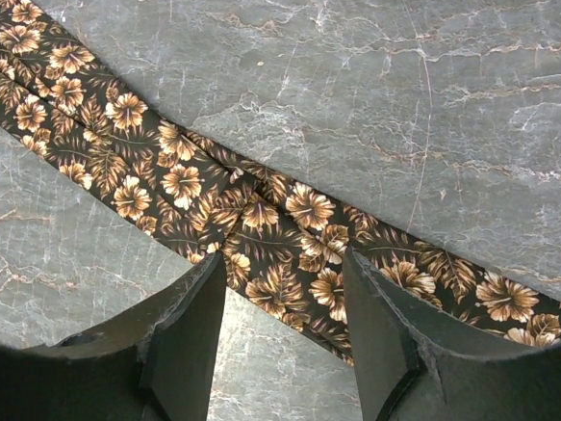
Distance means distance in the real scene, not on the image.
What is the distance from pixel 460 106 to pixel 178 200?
152mm

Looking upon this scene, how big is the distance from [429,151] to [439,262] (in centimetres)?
5.4

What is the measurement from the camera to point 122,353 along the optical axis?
0.204 feet

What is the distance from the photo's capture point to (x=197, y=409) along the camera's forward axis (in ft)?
0.339

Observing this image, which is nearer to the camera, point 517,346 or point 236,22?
point 517,346

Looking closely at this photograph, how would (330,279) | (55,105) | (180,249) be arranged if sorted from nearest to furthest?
1. (330,279)
2. (180,249)
3. (55,105)

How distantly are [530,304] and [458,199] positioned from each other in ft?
0.182

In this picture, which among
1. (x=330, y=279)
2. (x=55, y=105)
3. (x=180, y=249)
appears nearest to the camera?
(x=330, y=279)

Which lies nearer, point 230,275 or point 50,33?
point 230,275

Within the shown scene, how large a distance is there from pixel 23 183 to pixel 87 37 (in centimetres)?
10.3

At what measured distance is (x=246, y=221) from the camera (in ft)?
0.704

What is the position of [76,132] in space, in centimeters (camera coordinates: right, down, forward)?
(-12.5, -4.8, 25.6)

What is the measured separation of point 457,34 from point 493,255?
0.110 metres

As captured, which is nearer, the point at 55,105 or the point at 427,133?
the point at 427,133

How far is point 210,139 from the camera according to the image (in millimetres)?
236

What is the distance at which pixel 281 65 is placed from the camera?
0.754 feet

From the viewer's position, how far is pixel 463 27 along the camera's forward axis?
0.205m

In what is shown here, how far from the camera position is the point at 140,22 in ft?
0.853

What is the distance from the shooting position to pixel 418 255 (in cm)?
19.5

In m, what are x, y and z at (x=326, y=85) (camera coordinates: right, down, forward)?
(0.025, -0.066, 0.221)

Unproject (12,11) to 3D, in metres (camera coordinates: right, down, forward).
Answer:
(-0.184, -0.137, 0.288)

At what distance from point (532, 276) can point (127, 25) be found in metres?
0.267

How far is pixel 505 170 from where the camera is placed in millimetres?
192
